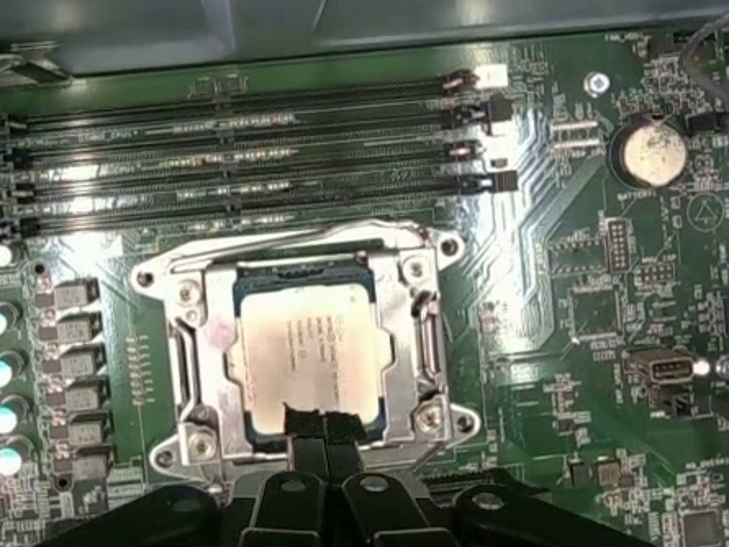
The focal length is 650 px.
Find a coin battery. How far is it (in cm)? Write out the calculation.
Pixel: (651, 151)
Endpoints: (610, 152), (688, 152)
Span in the image = 688 − 610 = 78 px
True span ≈ 2.4 cm
Depth = focal length × true span ÷ span in the image = 650 × 2.4 ÷ 78 = 20.0 cm
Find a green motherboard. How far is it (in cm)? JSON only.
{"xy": [579, 331], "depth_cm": 20.7}
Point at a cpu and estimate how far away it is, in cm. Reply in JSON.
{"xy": [308, 339], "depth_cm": 19.5}
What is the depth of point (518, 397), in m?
0.206
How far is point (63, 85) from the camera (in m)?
0.198
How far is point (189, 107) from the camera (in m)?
0.199
